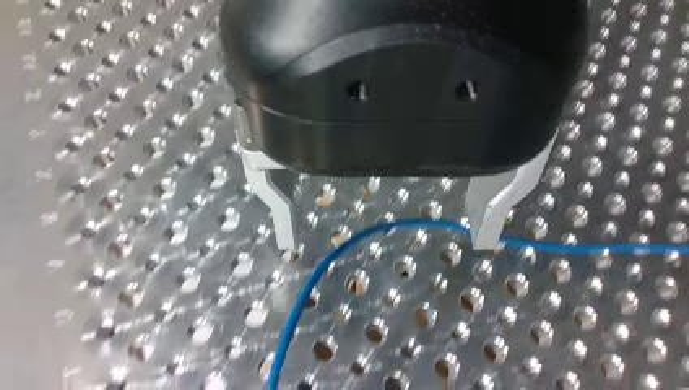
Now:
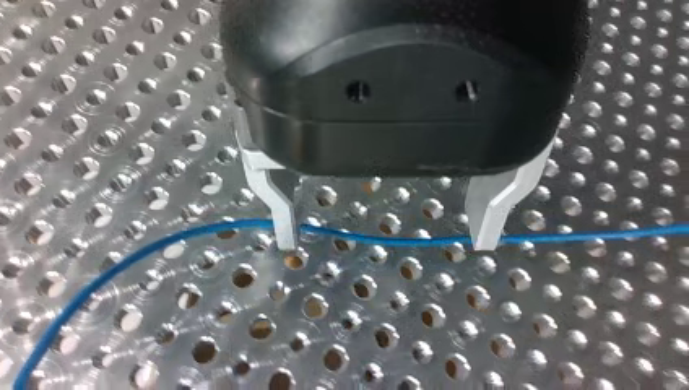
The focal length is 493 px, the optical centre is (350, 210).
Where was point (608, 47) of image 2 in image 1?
out of view
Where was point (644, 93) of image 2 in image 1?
out of view
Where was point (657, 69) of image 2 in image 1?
out of view
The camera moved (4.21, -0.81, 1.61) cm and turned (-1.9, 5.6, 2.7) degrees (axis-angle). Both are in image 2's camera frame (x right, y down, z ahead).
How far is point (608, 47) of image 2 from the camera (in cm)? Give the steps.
Match in image 1: out of view, so can't triangulate
Depth by eye: about 25.8 cm
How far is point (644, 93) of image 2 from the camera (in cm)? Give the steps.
Match in image 1: out of view, so can't triangulate
Depth by eye: about 24.9 cm
